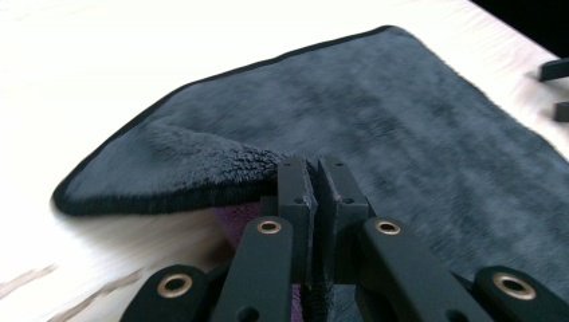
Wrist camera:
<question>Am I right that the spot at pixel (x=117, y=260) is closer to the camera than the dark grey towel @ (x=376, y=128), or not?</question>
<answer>yes</answer>
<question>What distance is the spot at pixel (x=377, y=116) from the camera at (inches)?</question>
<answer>~9.9 inches</answer>
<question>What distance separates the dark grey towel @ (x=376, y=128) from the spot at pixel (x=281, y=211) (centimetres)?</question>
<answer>~18.6 centimetres</answer>
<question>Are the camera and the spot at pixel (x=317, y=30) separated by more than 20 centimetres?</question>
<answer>yes</answer>
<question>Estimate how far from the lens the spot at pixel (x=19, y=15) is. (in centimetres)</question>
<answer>~22.7 centimetres</answer>
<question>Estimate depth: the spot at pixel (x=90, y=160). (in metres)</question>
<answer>~0.170 metres</answer>
